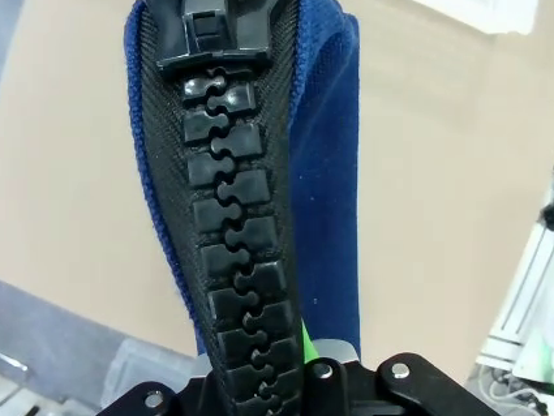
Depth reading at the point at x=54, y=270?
47.0 centimeters
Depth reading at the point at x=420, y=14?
43.1 centimeters
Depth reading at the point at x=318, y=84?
11.4 centimeters
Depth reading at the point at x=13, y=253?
46.6 centimeters
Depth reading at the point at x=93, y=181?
45.4 centimeters
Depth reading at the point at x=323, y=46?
11.0 centimeters
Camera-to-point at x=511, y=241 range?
47.4 centimeters
